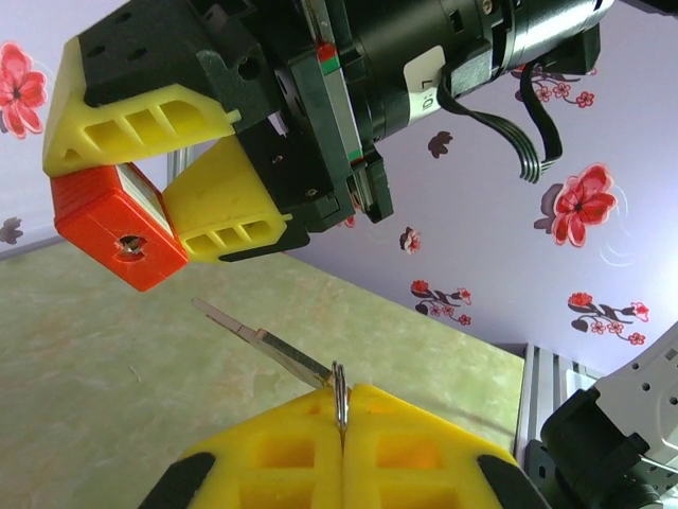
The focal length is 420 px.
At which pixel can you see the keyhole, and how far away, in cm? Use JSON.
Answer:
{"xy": [131, 244], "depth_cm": 13.3}

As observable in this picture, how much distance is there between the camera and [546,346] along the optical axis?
0.67 metres

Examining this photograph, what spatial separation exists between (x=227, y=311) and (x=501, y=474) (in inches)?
22.17

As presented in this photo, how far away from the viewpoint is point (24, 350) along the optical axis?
1.486 feet

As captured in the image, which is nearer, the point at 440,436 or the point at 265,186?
the point at 440,436

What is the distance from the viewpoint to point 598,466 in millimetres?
313

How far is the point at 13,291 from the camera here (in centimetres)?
53.2

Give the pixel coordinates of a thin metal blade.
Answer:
[264, 340]

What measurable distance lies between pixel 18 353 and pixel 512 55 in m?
0.54

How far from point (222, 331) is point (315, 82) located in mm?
482

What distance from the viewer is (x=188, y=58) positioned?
102 mm

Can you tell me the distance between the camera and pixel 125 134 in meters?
0.12

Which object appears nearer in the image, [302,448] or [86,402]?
[302,448]

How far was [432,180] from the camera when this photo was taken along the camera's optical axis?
662 mm

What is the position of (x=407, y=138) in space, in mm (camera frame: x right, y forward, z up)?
(108, 658, 183)

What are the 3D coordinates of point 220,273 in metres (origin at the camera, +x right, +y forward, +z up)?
(-0.191, 0.673, -0.030)

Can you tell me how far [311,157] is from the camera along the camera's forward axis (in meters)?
0.15

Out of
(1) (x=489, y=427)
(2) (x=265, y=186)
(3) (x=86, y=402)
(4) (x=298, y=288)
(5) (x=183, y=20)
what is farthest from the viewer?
(4) (x=298, y=288)

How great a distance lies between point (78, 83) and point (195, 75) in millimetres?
31
